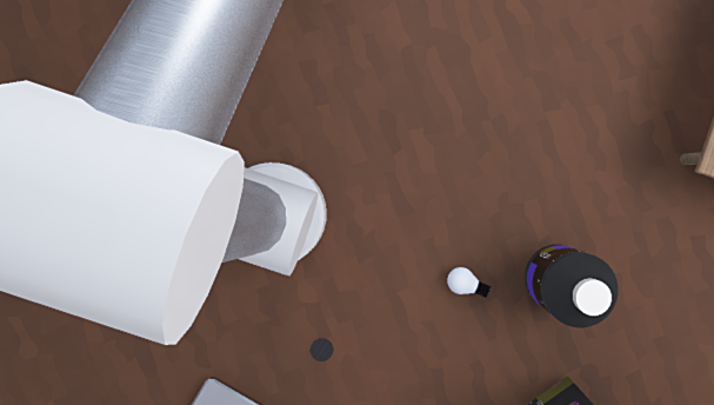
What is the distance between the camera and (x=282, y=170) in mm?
731

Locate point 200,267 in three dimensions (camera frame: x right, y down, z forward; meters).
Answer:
(-0.061, 0.026, 0.291)

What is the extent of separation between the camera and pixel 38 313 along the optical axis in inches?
30.80

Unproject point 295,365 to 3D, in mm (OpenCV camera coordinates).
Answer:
(-64, 171, 771)

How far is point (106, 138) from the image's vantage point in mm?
266

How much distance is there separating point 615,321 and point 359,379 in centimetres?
27.6

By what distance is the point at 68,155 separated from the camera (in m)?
0.258

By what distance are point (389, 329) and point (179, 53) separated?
51.1 cm

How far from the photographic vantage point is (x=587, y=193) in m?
0.751

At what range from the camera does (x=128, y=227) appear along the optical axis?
252 mm

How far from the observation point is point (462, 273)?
0.735 meters

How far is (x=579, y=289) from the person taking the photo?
0.615 meters

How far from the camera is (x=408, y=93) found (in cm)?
75.7

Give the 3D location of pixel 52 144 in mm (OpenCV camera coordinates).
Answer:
(-105, -20, 259)
